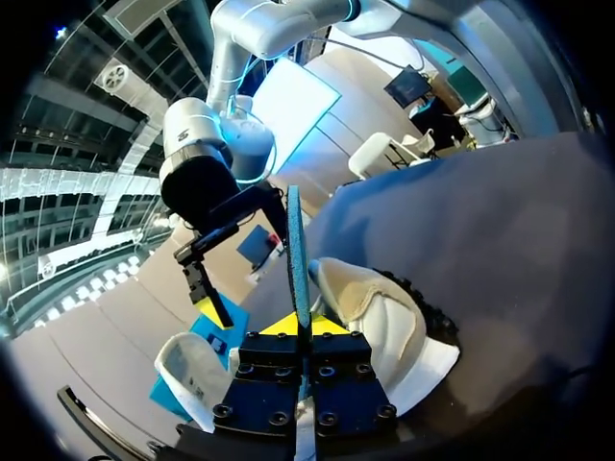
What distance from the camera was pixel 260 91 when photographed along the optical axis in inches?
57.63

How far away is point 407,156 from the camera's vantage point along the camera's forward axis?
1.560m

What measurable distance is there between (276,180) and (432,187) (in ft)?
6.356

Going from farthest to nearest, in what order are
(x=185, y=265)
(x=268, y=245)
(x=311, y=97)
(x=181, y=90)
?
(x=181, y=90), (x=268, y=245), (x=311, y=97), (x=185, y=265)

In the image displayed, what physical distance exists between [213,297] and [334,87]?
2410mm

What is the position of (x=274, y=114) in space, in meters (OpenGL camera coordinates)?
(-0.281, 1.086, -1.587)

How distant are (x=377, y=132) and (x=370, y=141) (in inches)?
30.33

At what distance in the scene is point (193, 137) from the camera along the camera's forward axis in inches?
8.02

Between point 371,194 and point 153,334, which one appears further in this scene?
point 153,334

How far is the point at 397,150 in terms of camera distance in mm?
1543

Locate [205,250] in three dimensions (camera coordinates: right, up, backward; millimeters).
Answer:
(-109, -16, -201)

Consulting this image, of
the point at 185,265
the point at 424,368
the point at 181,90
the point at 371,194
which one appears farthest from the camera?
the point at 181,90

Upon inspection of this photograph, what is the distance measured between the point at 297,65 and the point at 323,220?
1.410 metres

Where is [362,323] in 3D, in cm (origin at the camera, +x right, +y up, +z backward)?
(2.8, -4.4, -9.1)

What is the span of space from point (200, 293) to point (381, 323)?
16.5 centimetres

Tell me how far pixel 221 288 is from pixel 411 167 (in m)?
2.700

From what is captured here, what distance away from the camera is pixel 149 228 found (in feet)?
17.801

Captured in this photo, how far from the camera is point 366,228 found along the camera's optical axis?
1.338ft

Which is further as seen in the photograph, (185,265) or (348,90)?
(348,90)

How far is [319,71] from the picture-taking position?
1.764 metres

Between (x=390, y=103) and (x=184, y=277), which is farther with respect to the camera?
(x=184, y=277)

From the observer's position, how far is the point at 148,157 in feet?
13.270

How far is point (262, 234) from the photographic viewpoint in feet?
5.909
